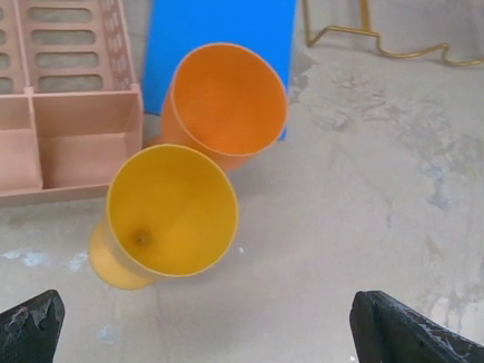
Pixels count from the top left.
Input: To get my fingers lined up with the peach slotted organizer at (x=13, y=104), which way and how far do I move sideways? Round it. Tell me briefly.
Output: Maybe 16 cm left.
Input: How much approach distance remains between the fingertips and the peach slotted organizer at (x=13, y=104)? Round it. Tell me briefly.
Output: Roughly 22 cm.
